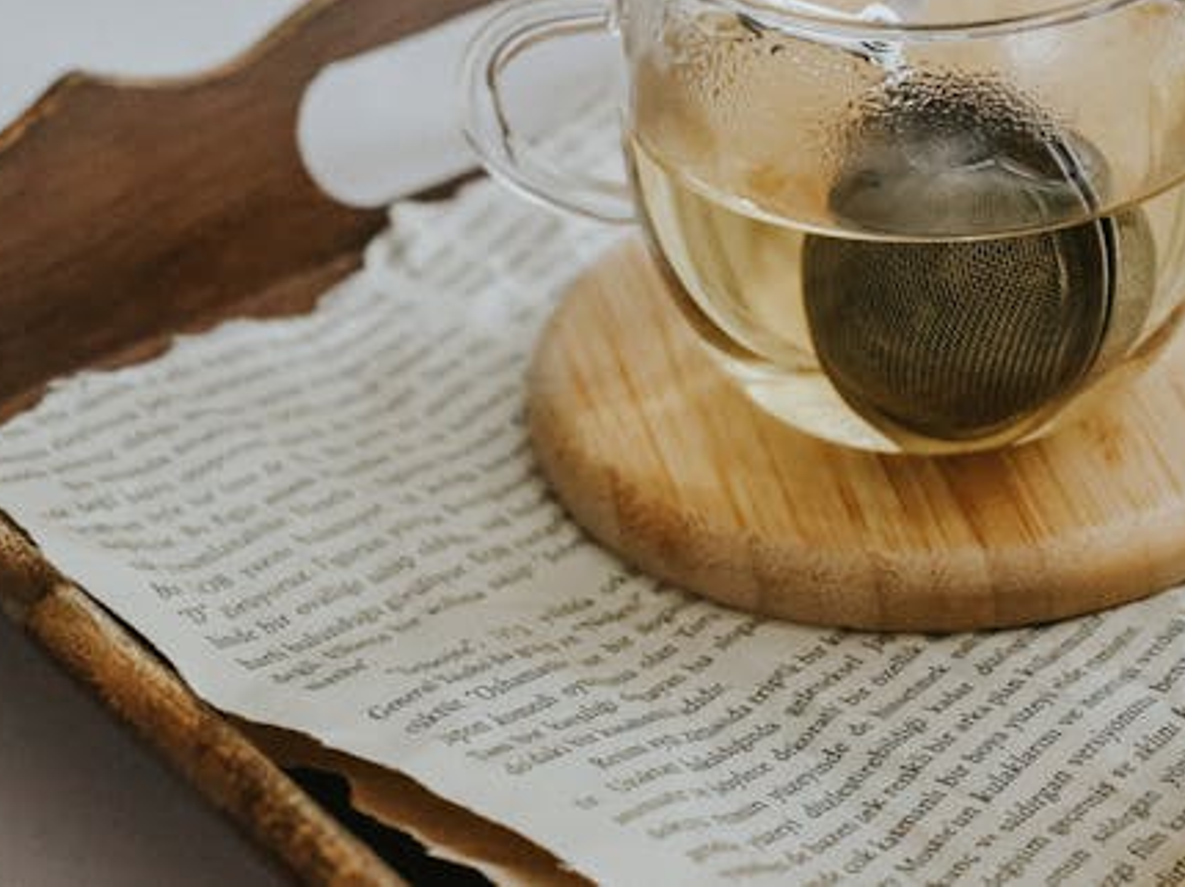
Compute the depth of the mesh strainer ball at pixel (971, 263) in camera coordinates. Write numbers in words. Fifty-six centimetres
Length of the straight line joining the clear glass cup handle at pixel (494, 114) and the mesh strainer ball at pixel (971, 263)? Write numbers in words. Ten centimetres
Compute the norm of the vector from the round wooden coaster at pixel (888, 510) to point (1120, 155). Write numbers in words. Six centimetres
What's the range from the camera to the glass teacup at pixel (919, 122)? Write numbers in words. Fifty-seven centimetres
Distance of the round wooden coaster from the lens? Write numbers in words. Fifty-nine centimetres
What depth does the camera see point (1120, 155) at? Write numbers in words. Fifty-seven centimetres
is the camera less than 31 centimetres away from point (287, 577) No
What distance separates point (1169, 403) from the camera? Write numbers in words. Sixty-two centimetres
